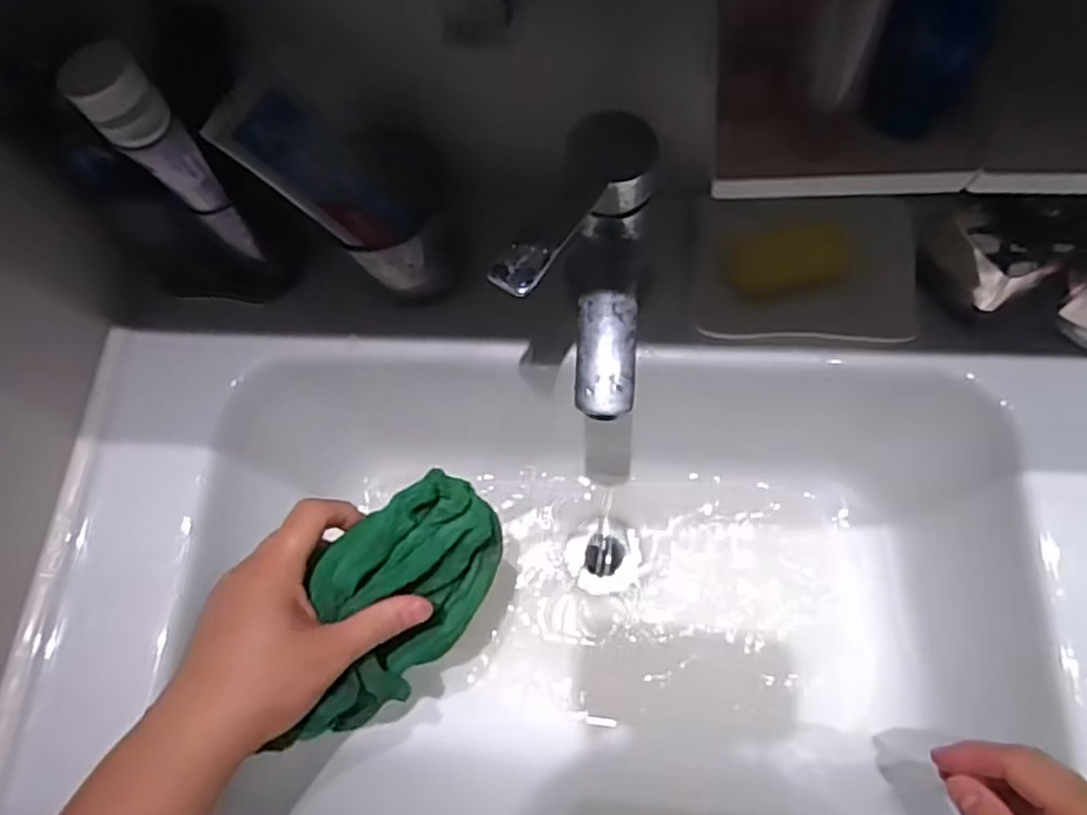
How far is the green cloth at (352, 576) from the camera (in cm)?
38.4
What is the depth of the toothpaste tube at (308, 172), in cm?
40.1
